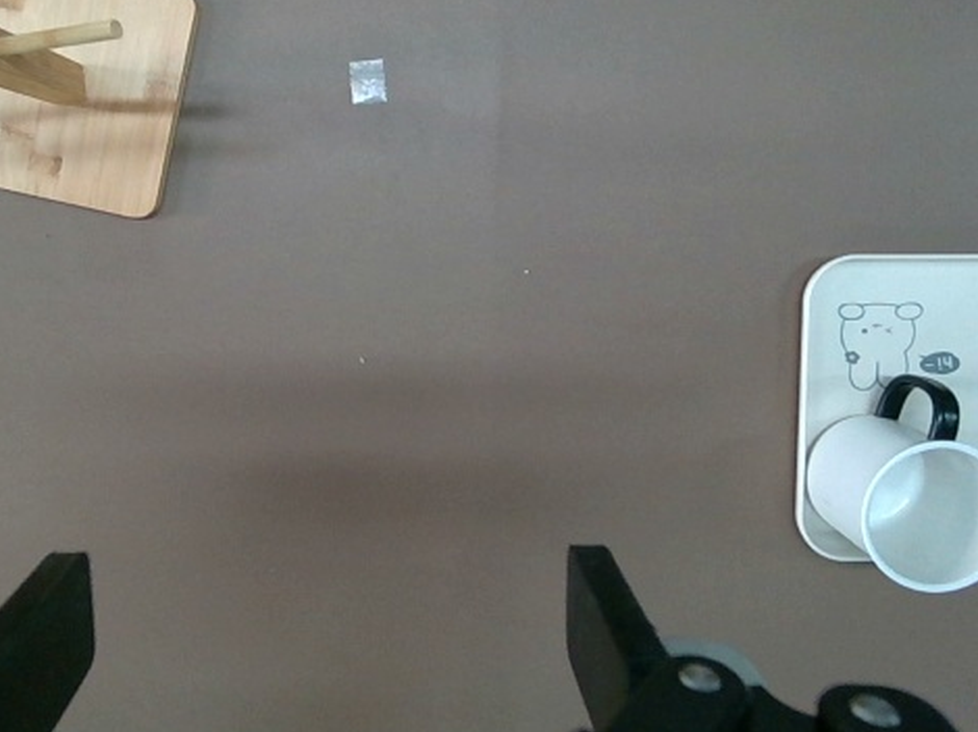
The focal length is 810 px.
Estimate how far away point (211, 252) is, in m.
0.569
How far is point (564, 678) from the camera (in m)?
0.587
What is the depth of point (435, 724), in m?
0.591
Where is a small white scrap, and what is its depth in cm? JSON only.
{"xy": [367, 71], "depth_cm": 55.9}
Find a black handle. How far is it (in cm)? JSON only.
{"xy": [945, 421], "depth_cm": 49.7}
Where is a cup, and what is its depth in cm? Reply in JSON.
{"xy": [927, 504], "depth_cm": 56.2}
